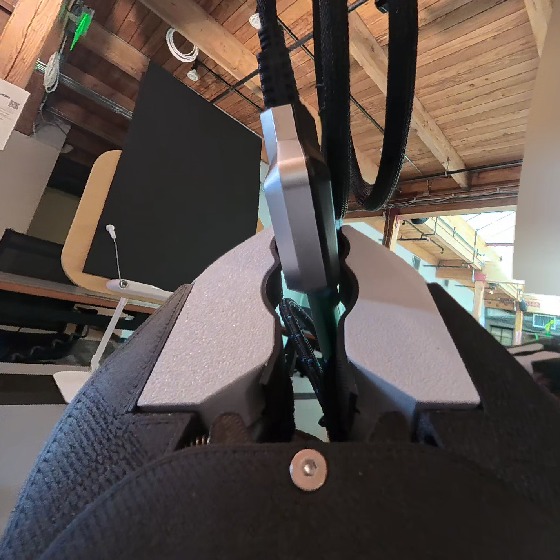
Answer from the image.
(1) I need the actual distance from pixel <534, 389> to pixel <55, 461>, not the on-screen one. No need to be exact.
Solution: Approx. 0.09 m
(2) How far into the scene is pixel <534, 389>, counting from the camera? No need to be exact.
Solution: Approx. 0.06 m
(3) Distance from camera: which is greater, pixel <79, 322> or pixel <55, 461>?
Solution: Pixel <79, 322>
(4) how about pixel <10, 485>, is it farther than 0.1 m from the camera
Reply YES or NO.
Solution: YES
